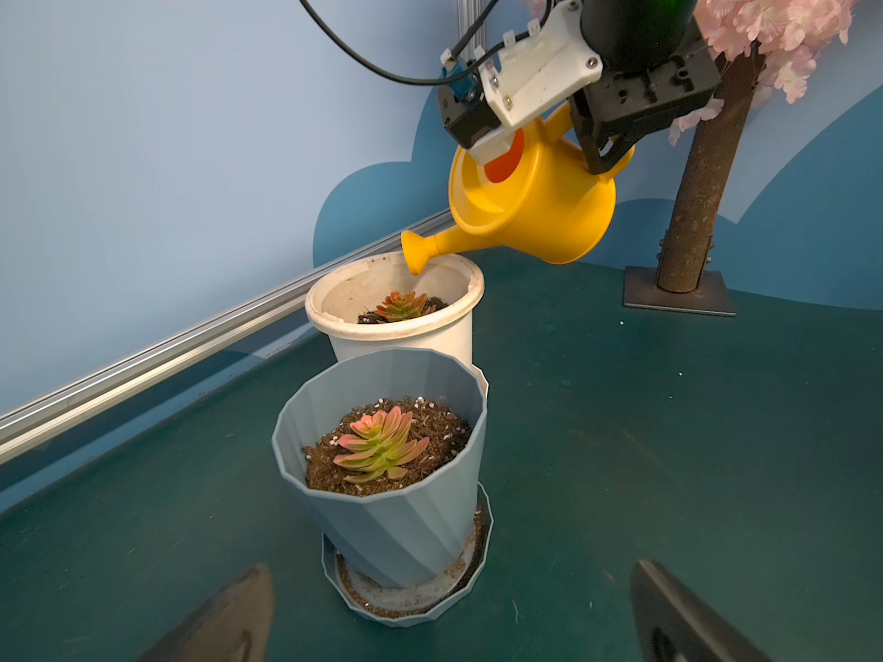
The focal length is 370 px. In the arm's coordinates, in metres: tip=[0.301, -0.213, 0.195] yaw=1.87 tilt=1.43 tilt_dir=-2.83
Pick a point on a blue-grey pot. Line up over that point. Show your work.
Blue-grey pot: pixel (404, 528)
Spot straight below the gripper: below the image
Gap right in the image ≈ -0.033 m
Gap up in the image ≈ 0.066 m
Image right, in the arm's axes = (cos(yaw), sin(yaw)) = (cos(1.87), sin(1.87)) = (-0.295, 0.956)
Image up, in the arm's axes = (-sin(yaw), cos(yaw)) = (-0.956, -0.295)
Move = gap right × image right + gap up × image up = -0.033 × (-0.295, 0.956) + 0.066 × (-0.956, -0.295) = (-0.053, -0.051) m
New position = tip + move = (0.301, -0.213) + (-0.053, -0.051) = (0.248, -0.264) m
Length of the move = √((-0.053)² + (-0.051)²) = 0.074 m
Already lined up (within 0.02 m)? 0.074 ≥ 0.02, so no
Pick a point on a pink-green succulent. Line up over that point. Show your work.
Pink-green succulent: pixel (378, 443)
Spot straight below the gripper: below the image
Gap right in the image ≈ -0.056 m
Gap up in the image ≈ 0.121 m
Image right, in the arm's axes = (cos(yaw), sin(yaw)) = (cos(1.87), sin(1.87)) = (-0.295, 0.956)
Image up, in the arm's axes = (-sin(yaw), cos(yaw)) = (-0.956, -0.295)
Move = gap right × image right + gap up × image up = -0.056 × (-0.295, 0.956) + 0.121 × (-0.956, -0.295) = (-0.099, -0.089) m
New position = tip + move = (0.301, -0.213) + (-0.099, -0.089) = (0.202, -0.302) m
Length of the move = √((-0.099)² + (-0.089)²) = 0.133 m
Already lined up (within 0.02 m)? 0.133 ≥ 0.02, so no
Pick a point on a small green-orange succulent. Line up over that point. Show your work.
Small green-orange succulent: pixel (403, 305)
Spot straight below the gripper: below the image
Gap right in the image ≈ -0.053 m
Gap up in the image ≈ 0.269 m
Image right, in the arm's axes = (cos(yaw), sin(yaw)) = (cos(1.87), sin(1.87)) = (-0.295, 0.956)
Image up, in the arm's axes = (-sin(yaw), cos(yaw)) = (-0.956, -0.295)
Move = gap right × image right + gap up × image up = -0.053 × (-0.295, 0.956) + 0.269 × (-0.956, -0.295) = (-0.242, -0.130) m
New position = tip + move = (0.301, -0.213) + (-0.242, -0.130) = (0.059, -0.343) m
Length of the move = √((-0.242)² + (-0.130)²) = 0.275 m
Already lined up (within 0.02 m)? 0.275 ≥ 0.02, so no
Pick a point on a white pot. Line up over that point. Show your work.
White pot: pixel (404, 338)
Spot straight below the gripper: below the image
Gap right in the image ≈ -0.043 m
Gap up in the image ≈ 0.202 m
Image right, in the arm's axes = (cos(yaw), sin(yaw)) = (cos(1.87), sin(1.87)) = (-0.295, 0.956)
Image up, in the arm's axes = (-sin(yaw), cos(yaw)) = (-0.956, -0.295)
Move = gap right × image right + gap up × image up = -0.043 × (-0.295, 0.956) + 0.202 × (-0.956, -0.295) = (-0.180, -0.101) m
New position = tip + move = (0.301, -0.213) + (-0.180, -0.101) = (0.121, -0.314) m
Length of the move = √((-0.180)² + (-0.101)²) = 0.206 m
Already lined up (within 0.02 m)? 0.206 ≥ 0.02, so no
